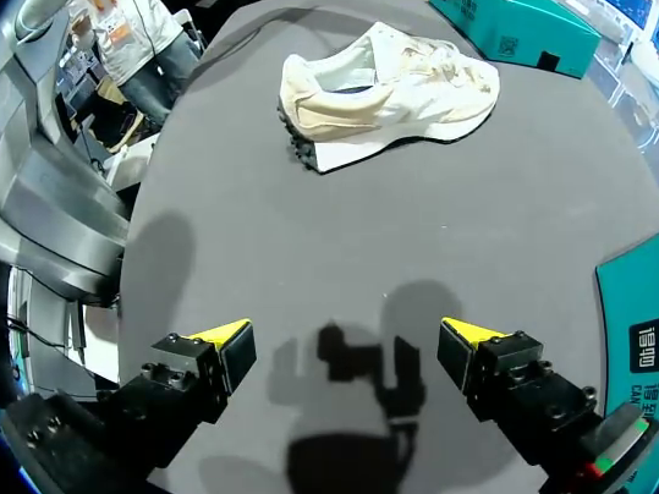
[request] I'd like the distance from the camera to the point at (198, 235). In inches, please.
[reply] Approx. 11 in
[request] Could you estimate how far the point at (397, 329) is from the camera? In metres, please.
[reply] Approx. 0.21 m
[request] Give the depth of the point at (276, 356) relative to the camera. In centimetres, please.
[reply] Approx. 22 cm
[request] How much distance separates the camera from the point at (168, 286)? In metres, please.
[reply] Approx. 0.26 m
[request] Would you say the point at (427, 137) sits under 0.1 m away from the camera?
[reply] No
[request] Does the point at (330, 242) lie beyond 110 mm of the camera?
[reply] Yes
